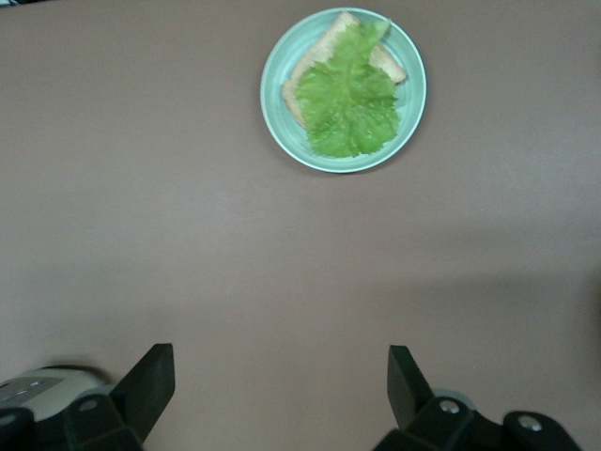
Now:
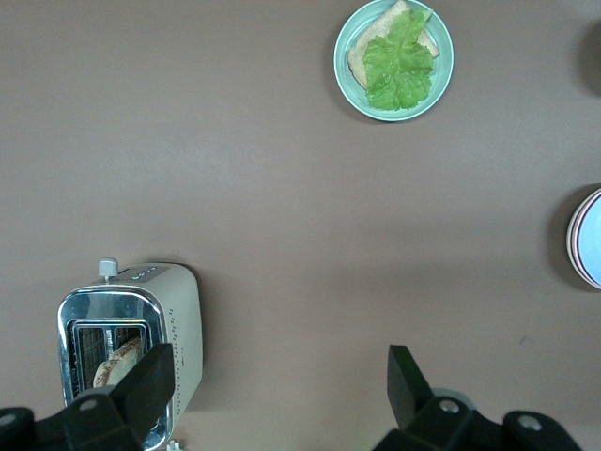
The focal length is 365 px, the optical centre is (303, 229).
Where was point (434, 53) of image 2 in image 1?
[398, 76]
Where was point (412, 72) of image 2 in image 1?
[370, 105]
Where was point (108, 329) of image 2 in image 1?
out of view
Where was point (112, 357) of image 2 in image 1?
out of view
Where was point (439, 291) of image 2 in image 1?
hidden
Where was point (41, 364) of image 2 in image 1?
out of view
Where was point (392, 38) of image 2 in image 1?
[337, 63]
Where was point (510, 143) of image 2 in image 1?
[523, 191]
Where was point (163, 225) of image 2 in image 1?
[69, 318]
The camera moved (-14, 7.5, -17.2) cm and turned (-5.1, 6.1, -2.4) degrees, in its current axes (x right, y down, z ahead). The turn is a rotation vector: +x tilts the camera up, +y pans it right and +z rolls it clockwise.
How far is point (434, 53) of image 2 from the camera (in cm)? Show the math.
In image 1: (398, 76)
Lens distortion: small
With the camera's turn undone = (398, 76) rotated by (5.1, -6.1, 2.4) degrees = (368, 44)
Disparity in x = 368 − 434 = -66 px
Pixels from centre = 368 − 303 = 65 px
Depth = (focal length × move right − pixels from centre × move ahead) ÷ disparity = (365 × (-14) − 65 × (-17.2)) ÷ (-66) = (-5110 − (-1118)) ÷ (-66) = -3992 ÷ (-66) = 60.5 cm
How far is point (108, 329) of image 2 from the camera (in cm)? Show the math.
In image 1: out of view, so can't triangulate
Estimated depth ≈ 50.9 cm
